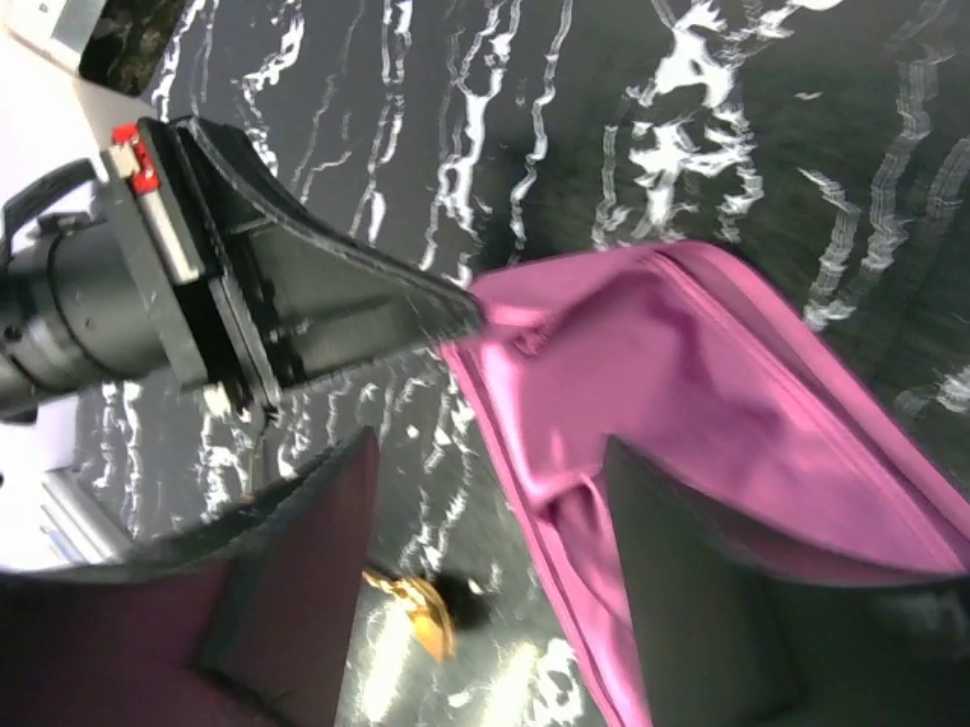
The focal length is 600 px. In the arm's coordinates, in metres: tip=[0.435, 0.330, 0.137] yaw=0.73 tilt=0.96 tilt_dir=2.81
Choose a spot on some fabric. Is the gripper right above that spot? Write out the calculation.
Fabric: pixel (661, 347)
Going straight down, the gripper lands at: (643, 400)
Offset right in the image ~ 0.007 m
Offset up in the image ~ 0.021 m
Image right, in the arm's axes = (cos(yaw), sin(yaw)) = (cos(0.73), sin(0.73)) = (0.745, 0.667)
Image up, in the arm's axes = (-sin(yaw), cos(yaw)) = (-0.667, 0.745)
Move = offset right * image right + offset up * image up = 0.007 * (0.745, 0.667) + 0.021 * (-0.667, 0.745) = (-0.009, 0.020) m
Goal = tip + move = (0.435, 0.330) + (-0.009, 0.020) = (0.426, 0.350) m
Length of the move = sqrt((-0.009)**2 + 0.020**2) = 0.022 m
Lined up (within 0.02 m)? 0.022 >= 0.02, so no
